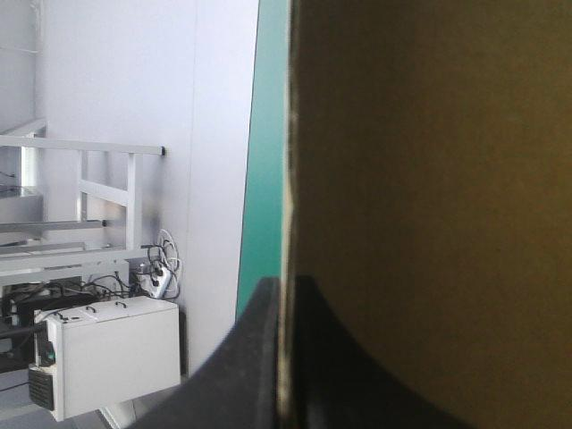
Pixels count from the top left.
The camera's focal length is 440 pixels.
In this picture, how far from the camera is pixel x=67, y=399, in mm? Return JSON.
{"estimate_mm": 2193}
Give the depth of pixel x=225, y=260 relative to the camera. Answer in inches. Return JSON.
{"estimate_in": 83.2}
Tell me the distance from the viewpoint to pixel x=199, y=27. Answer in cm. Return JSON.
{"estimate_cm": 220.6}
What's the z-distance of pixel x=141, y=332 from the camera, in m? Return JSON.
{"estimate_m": 2.391}
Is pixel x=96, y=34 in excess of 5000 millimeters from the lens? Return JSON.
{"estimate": false}
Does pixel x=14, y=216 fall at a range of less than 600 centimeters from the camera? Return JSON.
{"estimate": true}
